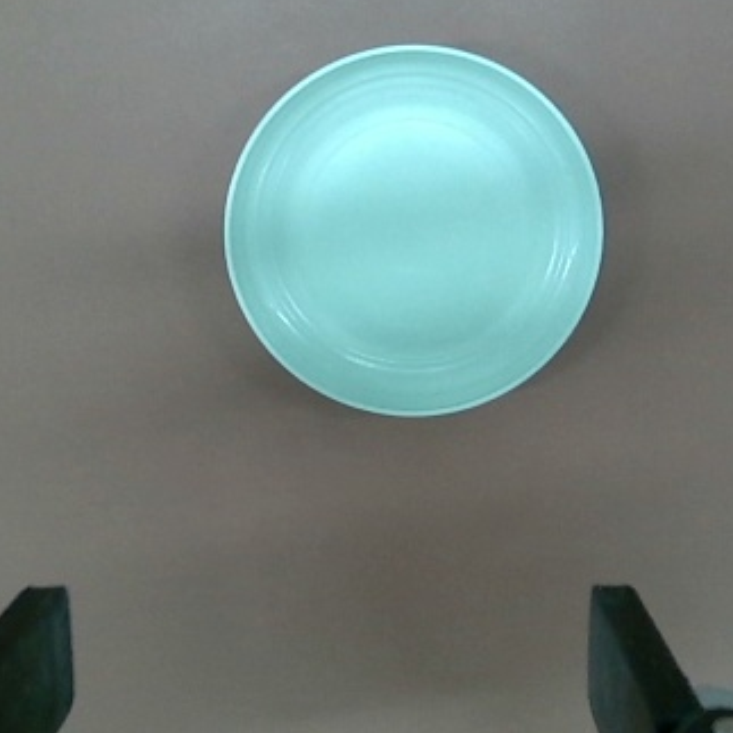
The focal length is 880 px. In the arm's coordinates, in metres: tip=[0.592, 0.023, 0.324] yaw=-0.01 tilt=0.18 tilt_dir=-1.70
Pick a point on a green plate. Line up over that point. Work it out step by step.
Green plate: pixel (414, 212)
Where the gripper would land: (381, 227)
Error right in the picture ≈ 0.018 m
Error up in the picture ≈ 0.007 m
Picture right, in the arm's axes = (cos(yaw), sin(yaw)) = (cos(-0.01), sin(-0.01)) = (1.000, -0.010)
Picture up, in the arm's axes = (-sin(yaw), cos(yaw)) = (0.010, 1.000)
Move = error right × picture right + error up × picture up = 0.018 × (1.000, -0.010) + 0.007 × (0.010, 1.000) = (0.018, 0.007) m
Target = tip + move = (0.592, 0.023) + (0.018, 0.007) = (0.610, 0.030) m
Distance to move = √(0.018² + 0.007²) = 0.019 m
Lined up before the move (within 0.02 m)? 0.019 < 0.02, so yes
